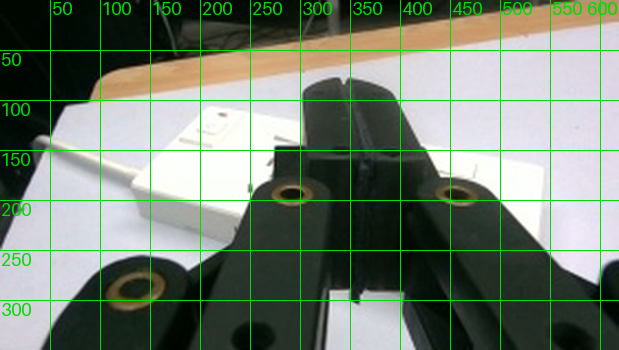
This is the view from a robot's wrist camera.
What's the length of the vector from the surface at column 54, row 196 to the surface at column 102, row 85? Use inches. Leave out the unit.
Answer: 7.7
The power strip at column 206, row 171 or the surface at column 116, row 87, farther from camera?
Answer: surface at column 116, row 87
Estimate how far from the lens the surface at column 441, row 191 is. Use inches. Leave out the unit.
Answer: 3.2
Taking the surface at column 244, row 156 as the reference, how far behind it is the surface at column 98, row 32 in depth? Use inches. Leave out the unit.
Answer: 44.2
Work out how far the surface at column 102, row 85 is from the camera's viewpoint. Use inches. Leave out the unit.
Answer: 18.7
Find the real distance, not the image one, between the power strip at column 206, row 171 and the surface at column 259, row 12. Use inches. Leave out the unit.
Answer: 77.1
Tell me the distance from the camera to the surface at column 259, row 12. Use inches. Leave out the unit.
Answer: 82.3
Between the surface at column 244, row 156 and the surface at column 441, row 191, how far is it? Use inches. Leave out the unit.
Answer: 8.5
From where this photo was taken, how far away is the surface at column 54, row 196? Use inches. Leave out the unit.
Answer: 12.3
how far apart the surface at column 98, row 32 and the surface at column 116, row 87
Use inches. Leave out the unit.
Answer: 43.0
